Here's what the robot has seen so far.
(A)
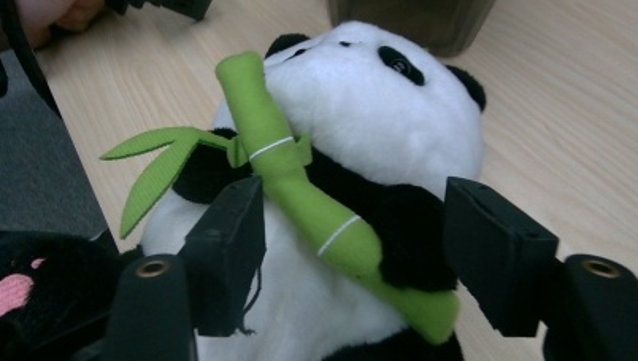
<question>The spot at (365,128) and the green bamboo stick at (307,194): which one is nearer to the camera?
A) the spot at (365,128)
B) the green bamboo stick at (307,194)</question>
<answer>B)</answer>
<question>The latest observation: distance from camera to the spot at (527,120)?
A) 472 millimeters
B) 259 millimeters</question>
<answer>B)</answer>
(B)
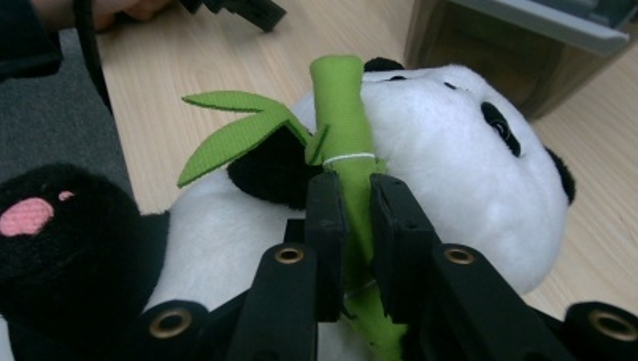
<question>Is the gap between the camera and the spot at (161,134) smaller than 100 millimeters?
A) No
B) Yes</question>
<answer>A)</answer>
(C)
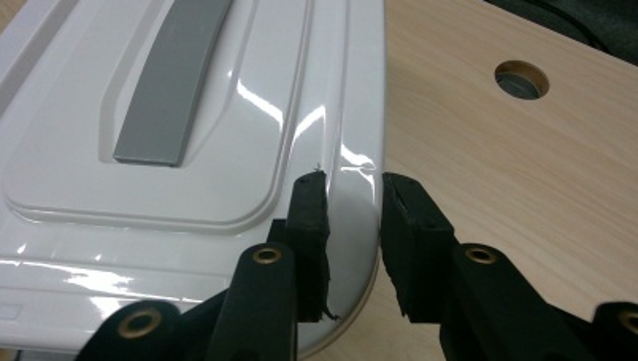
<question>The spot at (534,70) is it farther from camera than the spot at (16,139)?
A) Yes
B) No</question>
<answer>A)</answer>
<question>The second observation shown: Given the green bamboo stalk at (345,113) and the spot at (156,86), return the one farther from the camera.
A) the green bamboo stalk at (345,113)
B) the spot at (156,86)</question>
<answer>B)</answer>
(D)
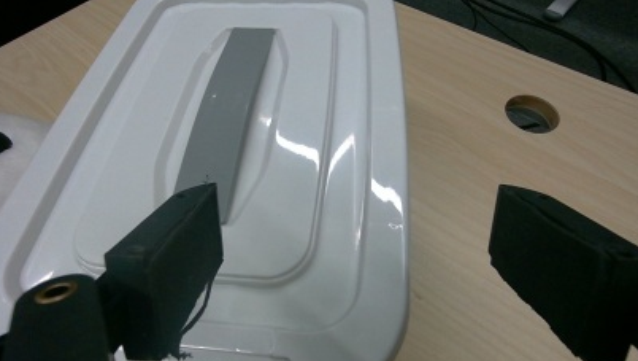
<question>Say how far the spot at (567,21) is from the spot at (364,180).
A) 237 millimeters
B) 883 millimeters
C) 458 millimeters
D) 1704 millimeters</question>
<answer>D)</answer>
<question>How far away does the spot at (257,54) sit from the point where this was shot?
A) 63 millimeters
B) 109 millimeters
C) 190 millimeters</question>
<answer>C)</answer>
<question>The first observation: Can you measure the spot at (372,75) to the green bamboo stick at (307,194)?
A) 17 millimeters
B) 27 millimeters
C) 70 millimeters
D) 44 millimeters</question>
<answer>C)</answer>
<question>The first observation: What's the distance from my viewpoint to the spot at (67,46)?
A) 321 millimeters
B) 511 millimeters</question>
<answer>A)</answer>
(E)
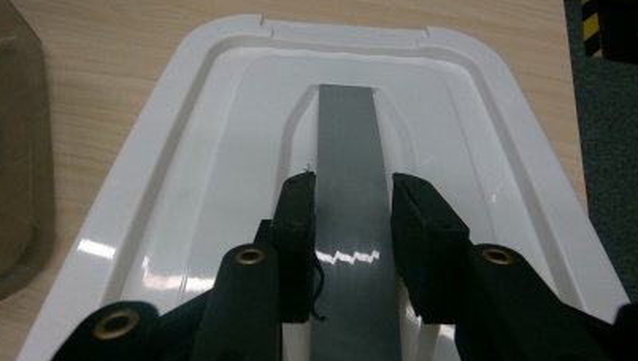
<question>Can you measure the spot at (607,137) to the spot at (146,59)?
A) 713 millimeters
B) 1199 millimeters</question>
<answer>B)</answer>
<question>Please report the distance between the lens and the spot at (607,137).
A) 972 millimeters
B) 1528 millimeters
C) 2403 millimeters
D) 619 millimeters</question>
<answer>A)</answer>
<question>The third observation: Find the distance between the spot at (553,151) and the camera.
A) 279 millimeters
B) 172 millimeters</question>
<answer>A)</answer>
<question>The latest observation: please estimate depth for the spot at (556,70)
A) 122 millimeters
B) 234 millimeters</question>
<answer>B)</answer>
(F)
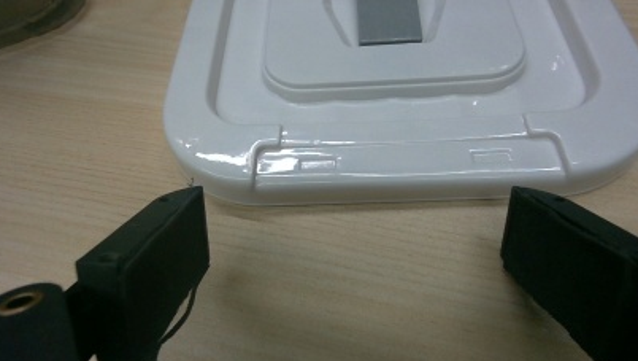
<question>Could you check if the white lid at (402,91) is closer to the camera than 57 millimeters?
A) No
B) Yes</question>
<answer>A)</answer>
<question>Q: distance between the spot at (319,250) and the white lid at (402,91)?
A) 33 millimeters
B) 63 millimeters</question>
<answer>B)</answer>
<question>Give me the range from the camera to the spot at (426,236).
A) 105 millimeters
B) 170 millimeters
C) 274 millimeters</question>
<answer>A)</answer>
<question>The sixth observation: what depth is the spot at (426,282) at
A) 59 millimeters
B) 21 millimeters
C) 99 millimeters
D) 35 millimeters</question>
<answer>C)</answer>
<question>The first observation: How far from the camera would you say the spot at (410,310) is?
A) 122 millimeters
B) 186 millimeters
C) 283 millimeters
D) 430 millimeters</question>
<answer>A)</answer>
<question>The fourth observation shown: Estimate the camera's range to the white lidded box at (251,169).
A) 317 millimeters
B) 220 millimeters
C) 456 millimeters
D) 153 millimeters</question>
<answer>D)</answer>
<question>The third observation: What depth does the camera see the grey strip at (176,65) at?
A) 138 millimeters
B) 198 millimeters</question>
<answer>A)</answer>
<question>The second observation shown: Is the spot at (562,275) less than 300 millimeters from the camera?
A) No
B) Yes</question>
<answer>B)</answer>
